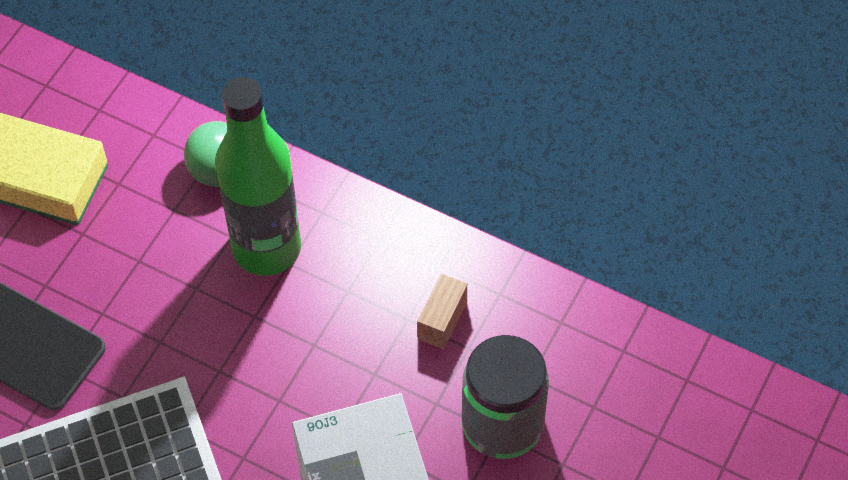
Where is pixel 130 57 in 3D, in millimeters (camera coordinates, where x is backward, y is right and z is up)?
(-2684, -422, 262)

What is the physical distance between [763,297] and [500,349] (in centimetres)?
110.7

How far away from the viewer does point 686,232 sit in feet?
8.304

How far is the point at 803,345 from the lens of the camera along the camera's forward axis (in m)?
2.444

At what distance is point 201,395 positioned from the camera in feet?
5.046

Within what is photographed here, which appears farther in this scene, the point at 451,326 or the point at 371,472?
the point at 451,326

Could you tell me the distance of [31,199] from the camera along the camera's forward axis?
1.605 meters

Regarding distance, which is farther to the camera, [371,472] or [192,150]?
[192,150]

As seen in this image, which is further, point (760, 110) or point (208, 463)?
point (760, 110)

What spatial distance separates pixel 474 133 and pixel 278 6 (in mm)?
361

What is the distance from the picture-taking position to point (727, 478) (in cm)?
149.7

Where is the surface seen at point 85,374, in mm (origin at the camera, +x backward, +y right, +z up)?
(-1541, -280, -111)

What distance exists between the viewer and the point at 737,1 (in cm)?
272.5

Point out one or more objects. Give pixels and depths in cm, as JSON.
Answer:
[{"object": "jar", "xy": [504, 396], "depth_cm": 142.5}]

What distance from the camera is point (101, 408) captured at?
151.8 cm

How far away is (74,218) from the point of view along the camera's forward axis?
5.280 ft

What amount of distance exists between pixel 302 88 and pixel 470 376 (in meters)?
1.279

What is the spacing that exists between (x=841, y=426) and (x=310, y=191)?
49.4cm
